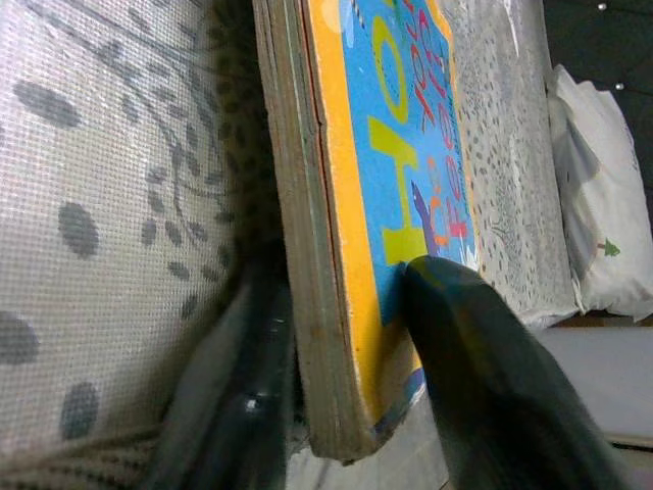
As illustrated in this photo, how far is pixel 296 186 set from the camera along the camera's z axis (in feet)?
0.27

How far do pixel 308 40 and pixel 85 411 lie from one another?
0.08 metres

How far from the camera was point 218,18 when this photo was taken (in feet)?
0.32

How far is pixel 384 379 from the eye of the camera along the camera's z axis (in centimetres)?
8.6

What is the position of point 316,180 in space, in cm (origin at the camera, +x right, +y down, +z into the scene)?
(-0.2, -1.2, 8.1)

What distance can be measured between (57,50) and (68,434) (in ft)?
0.20

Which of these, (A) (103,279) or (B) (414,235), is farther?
(B) (414,235)

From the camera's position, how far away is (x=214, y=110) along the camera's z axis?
93 mm

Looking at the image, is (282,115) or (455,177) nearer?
(282,115)

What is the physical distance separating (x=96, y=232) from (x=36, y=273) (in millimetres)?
11

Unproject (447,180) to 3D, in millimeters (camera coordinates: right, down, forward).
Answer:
(51, -27, 176)

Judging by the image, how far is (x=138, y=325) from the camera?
0.07 meters

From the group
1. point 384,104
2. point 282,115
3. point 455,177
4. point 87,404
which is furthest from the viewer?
point 455,177

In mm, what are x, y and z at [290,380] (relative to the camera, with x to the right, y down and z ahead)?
(-6, 23, 68)

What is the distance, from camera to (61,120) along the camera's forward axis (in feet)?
0.21

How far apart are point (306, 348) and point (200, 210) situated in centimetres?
3.6

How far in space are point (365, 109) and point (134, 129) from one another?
5.5cm

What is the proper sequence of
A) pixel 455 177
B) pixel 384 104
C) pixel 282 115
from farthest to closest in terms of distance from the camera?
pixel 455 177 → pixel 384 104 → pixel 282 115

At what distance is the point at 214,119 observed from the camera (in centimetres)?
9.2

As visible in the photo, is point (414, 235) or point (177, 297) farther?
point (414, 235)

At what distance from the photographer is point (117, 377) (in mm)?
68

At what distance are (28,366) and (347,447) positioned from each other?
55mm

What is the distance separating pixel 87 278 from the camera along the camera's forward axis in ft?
0.21
